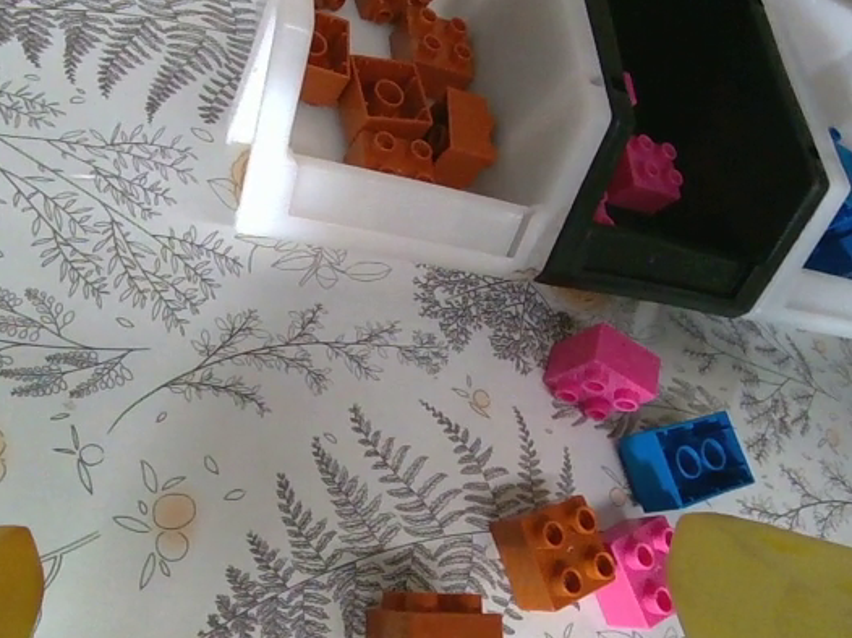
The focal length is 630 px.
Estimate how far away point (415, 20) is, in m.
0.28
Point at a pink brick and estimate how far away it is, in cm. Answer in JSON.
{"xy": [635, 603], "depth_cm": 22.6}
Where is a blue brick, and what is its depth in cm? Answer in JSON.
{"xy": [679, 465], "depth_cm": 25.2}
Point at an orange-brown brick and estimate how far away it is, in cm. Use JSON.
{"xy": [556, 559], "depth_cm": 21.7}
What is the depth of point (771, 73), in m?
0.28
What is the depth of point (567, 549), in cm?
22.0
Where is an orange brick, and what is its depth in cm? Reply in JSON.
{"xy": [430, 41], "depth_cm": 28.2}
